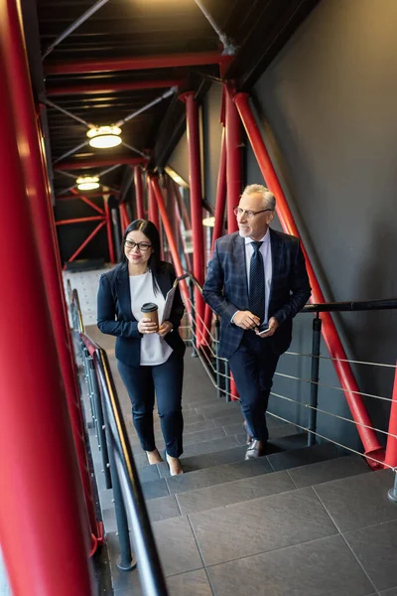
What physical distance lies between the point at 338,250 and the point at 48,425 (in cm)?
223

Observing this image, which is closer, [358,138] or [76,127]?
[358,138]

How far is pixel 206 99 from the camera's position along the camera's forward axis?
486 cm

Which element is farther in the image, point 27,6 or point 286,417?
point 286,417

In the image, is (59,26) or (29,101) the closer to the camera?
(29,101)

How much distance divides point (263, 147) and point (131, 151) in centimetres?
609

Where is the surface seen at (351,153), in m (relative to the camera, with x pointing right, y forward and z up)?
(0.88, 2.42, 0.83)

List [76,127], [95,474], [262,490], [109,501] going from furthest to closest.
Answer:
[76,127] > [95,474] > [109,501] > [262,490]

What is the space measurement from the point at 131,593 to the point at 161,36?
4.26 m

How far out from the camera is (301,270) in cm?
227

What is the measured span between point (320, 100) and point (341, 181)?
571 millimetres

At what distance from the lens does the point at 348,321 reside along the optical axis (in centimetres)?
263

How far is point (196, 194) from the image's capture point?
17.3 ft

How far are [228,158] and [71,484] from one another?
341 centimetres

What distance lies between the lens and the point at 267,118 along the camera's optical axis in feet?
11.3

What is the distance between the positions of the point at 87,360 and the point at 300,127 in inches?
85.4

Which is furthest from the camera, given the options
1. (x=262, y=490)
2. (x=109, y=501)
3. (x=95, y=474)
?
(x=95, y=474)

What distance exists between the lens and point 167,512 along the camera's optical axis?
1895mm

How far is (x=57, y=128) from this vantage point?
693cm

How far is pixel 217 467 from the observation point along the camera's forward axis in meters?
2.34

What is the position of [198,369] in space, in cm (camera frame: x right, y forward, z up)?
(-1, 506, -85)

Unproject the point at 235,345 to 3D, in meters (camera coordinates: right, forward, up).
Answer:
(0.20, 2.29, -0.26)

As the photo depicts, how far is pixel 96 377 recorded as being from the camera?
6.89ft
